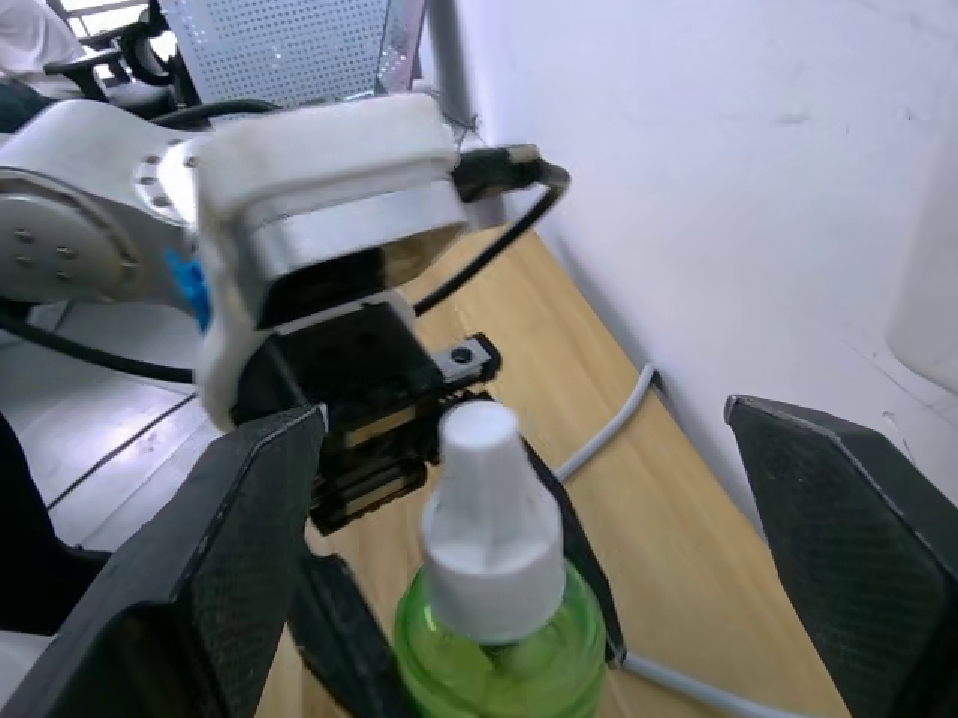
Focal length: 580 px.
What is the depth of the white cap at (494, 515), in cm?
10.6
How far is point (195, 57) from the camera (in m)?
1.09
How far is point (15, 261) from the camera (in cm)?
19.9
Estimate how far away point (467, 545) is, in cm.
10.2
